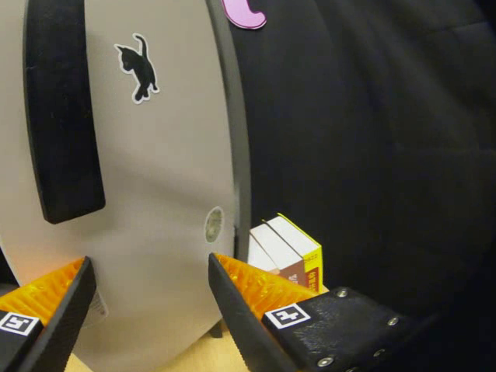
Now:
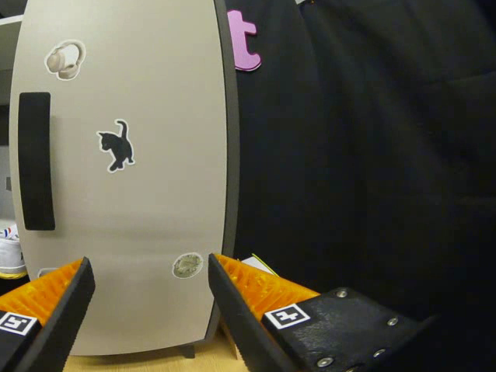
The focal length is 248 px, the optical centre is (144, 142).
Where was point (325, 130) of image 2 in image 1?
[341, 84]
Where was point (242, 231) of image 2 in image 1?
[263, 196]
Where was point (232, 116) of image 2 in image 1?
[228, 50]
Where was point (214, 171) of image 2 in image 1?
[218, 106]
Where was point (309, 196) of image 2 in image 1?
[334, 154]
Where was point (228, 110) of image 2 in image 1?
[223, 45]
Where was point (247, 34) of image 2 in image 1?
out of view
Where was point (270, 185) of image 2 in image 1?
[292, 143]
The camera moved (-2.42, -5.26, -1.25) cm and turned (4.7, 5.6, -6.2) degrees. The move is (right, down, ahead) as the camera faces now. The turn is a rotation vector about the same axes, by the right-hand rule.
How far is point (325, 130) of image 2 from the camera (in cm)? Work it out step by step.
Same point in image 1: (341, 84)
Lens distortion: too large to triangulate
Estimated depth ≈ 76.2 cm
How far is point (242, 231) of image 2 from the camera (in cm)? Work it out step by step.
Same point in image 1: (263, 196)
Lens distortion: too large to triangulate
Estimated depth ≈ 76.4 cm
